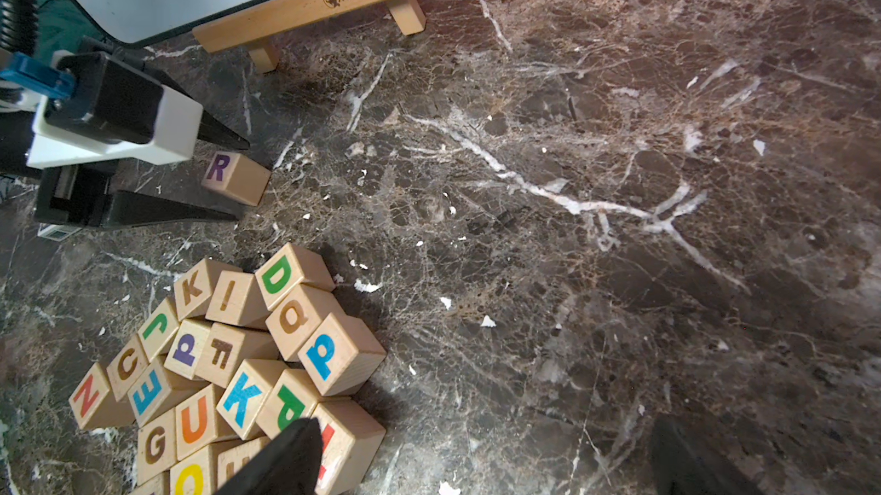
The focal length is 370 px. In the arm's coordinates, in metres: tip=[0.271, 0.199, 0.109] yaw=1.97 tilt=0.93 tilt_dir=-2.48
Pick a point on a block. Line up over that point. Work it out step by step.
Block: at (293, 266)
Going straight down, the gripper lands at: (545, 419)
Error right in the picture ≈ -0.143 m
Error up in the picture ≈ 0.075 m
Picture right, in the arm's axes = (cos(yaw), sin(yaw)) = (cos(1.97), sin(1.97)) = (-0.389, 0.921)
Picture up, in the arm's axes = (-sin(yaw), cos(yaw)) = (-0.921, -0.389)
Move = error right * picture right + error up * picture up = -0.143 * (-0.389, 0.921) + 0.075 * (-0.921, -0.389) = (-0.013, -0.161) m
New position = tip + move = (0.271, 0.199) + (-0.013, -0.161) = (0.258, 0.038) m
Distance to move = sqrt((-0.013)^2 + (-0.161)^2) = 0.162 m
Already lined up (within 0.02 m)? 0.162 >= 0.02, so no
